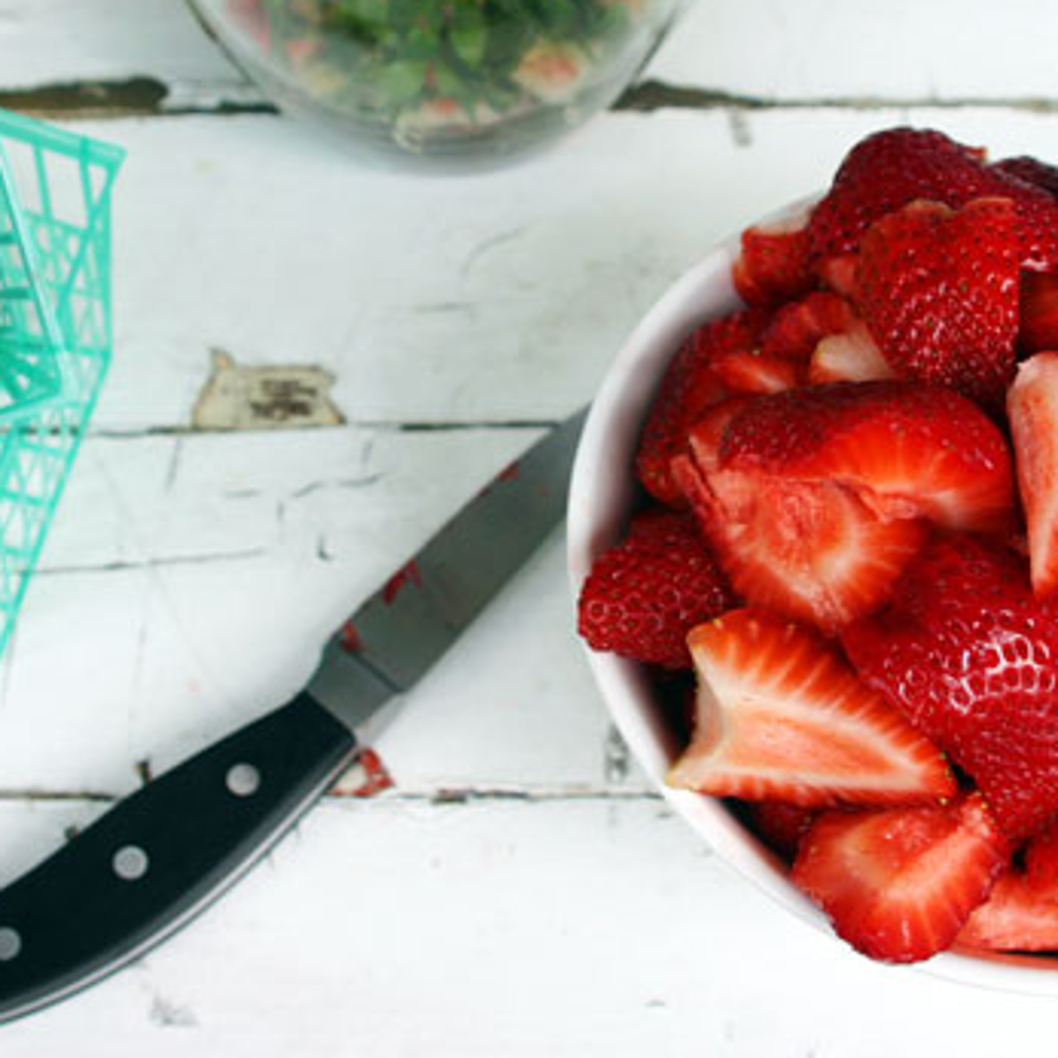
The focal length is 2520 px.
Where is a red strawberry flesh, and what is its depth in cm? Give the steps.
Location: (797, 724)
Endpoints: (699, 678), (952, 794)
Size in the image = √((952 - 699)² + (794 - 678)²) = 278 px
True size ≈ 4.7 cm
Distance = focal length · true size / size in the image = 2520 · 4.7 / 278 = 42.6 cm
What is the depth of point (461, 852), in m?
0.528
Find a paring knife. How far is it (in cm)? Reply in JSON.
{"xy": [239, 772], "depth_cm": 51.2}
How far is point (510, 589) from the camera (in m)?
0.546
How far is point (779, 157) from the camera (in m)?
0.596
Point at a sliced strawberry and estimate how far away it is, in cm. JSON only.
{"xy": [989, 678], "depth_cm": 41.1}
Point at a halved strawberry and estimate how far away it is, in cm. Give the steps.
Location: (882, 449)
Endpoints: (730, 419), (1013, 474)
Size in the image = √((1013 - 730)² + (474 - 419)²) = 288 px
True size ≈ 4.8 cm
Distance = focal length · true size / size in the image = 2520 · 4.8 / 288 = 42.0 cm
